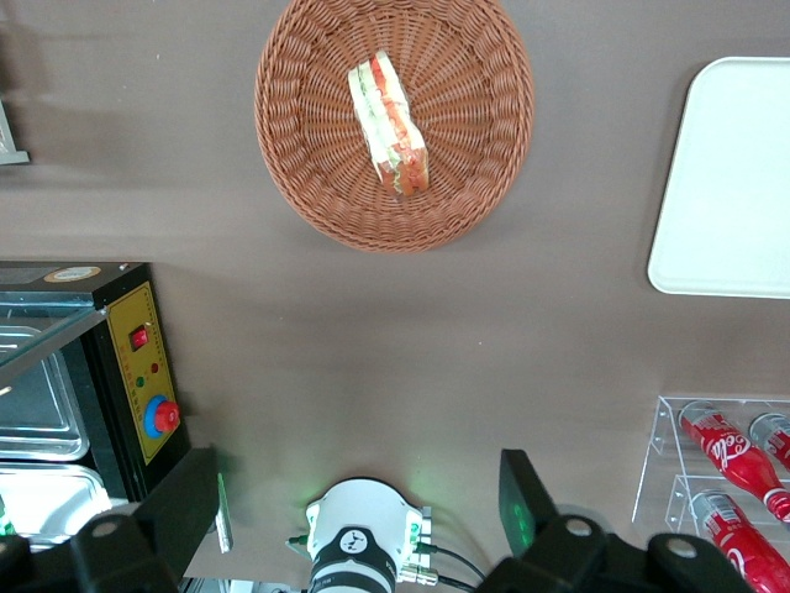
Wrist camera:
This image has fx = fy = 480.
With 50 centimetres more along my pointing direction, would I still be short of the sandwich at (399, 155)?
nope

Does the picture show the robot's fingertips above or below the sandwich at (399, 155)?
below

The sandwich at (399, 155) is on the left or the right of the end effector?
right

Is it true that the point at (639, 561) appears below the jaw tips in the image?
yep

